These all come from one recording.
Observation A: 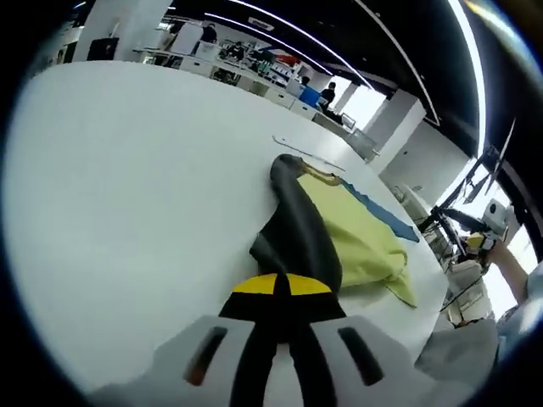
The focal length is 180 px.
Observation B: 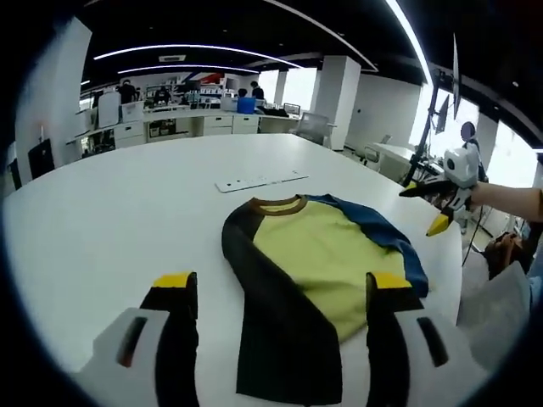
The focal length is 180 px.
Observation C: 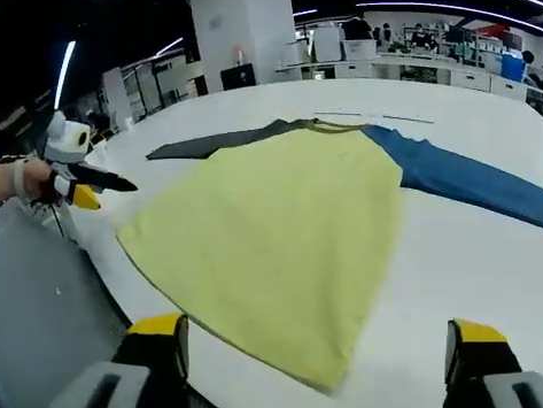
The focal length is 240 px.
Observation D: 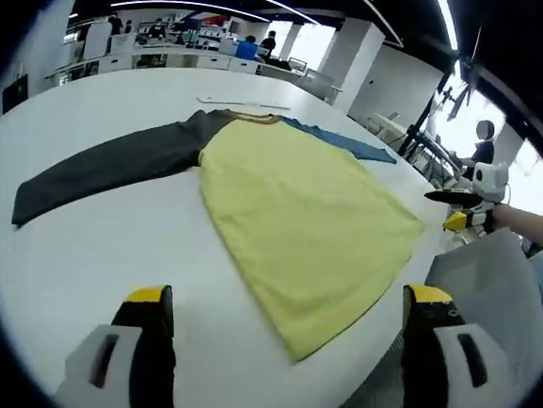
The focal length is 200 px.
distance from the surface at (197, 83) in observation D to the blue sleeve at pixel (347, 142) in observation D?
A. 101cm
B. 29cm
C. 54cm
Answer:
C. 54cm
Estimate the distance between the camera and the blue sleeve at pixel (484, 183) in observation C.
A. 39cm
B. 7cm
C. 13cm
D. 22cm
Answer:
D. 22cm
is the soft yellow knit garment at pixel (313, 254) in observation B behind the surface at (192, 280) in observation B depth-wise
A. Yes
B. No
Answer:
A. Yes
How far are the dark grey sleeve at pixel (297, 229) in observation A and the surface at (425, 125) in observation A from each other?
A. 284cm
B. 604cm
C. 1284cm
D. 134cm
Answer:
B. 604cm
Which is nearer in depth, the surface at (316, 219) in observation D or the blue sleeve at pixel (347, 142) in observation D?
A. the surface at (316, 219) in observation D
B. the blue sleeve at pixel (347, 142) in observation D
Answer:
A. the surface at (316, 219) in observation D
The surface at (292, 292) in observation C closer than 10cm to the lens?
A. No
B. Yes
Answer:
A. No
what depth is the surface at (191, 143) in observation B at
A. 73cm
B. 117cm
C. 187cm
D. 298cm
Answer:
A. 73cm
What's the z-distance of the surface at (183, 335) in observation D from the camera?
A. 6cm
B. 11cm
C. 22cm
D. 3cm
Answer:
B. 11cm
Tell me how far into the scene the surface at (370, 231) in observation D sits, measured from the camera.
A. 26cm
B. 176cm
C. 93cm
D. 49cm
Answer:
A. 26cm
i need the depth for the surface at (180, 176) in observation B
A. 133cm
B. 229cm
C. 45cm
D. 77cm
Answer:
C. 45cm
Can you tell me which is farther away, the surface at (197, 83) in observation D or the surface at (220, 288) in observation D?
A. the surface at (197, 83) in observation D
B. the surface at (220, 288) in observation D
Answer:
A. the surface at (197, 83) in observation D
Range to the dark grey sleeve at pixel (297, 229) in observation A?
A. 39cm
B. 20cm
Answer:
B. 20cm
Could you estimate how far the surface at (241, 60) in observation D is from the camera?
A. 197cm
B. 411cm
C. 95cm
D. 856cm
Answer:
A. 197cm
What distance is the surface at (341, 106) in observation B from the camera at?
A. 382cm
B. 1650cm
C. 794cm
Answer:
A. 382cm
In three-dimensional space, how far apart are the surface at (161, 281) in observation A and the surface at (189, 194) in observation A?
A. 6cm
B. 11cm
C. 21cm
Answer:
B. 11cm
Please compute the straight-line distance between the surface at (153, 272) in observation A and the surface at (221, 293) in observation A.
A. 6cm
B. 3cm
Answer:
A. 6cm
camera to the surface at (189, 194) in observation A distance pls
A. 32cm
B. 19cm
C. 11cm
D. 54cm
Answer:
B. 19cm
